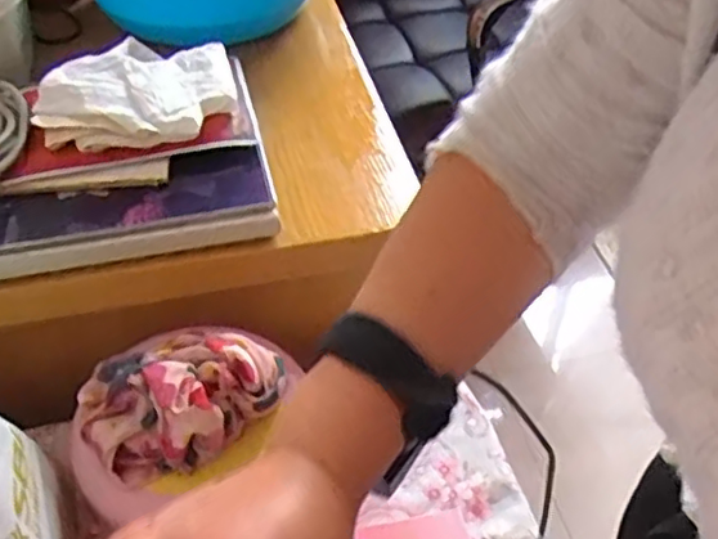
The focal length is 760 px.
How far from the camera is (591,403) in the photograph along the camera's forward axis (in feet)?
4.25

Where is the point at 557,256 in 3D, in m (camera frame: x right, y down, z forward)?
(0.097, -0.006, 0.380)

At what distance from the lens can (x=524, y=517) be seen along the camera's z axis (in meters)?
0.63

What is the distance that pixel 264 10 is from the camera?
0.92 metres

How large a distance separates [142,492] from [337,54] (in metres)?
0.56

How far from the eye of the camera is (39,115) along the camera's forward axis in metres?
0.67

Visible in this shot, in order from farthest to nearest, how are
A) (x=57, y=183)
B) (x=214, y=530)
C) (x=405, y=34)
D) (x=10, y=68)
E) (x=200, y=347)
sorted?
(x=405, y=34), (x=10, y=68), (x=57, y=183), (x=200, y=347), (x=214, y=530)

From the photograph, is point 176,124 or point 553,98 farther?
point 176,124

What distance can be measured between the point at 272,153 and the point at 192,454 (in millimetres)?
311

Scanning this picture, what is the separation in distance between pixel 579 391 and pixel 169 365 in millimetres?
904

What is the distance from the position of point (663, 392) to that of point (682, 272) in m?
0.04

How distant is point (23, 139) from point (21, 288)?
144 millimetres

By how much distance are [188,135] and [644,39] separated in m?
0.46

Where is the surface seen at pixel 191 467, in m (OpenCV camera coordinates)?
(-0.124, 0.147, 0.555)

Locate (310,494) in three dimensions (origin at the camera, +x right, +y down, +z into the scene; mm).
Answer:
(-21, 96, 320)

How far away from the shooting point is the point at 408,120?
1491 mm

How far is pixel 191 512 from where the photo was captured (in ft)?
1.03

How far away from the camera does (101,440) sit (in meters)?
0.55

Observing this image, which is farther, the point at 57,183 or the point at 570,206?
the point at 57,183

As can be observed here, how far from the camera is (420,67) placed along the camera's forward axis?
1.62m

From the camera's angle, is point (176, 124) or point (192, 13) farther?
point (192, 13)

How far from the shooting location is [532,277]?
377 mm

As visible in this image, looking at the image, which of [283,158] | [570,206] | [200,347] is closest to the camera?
[570,206]
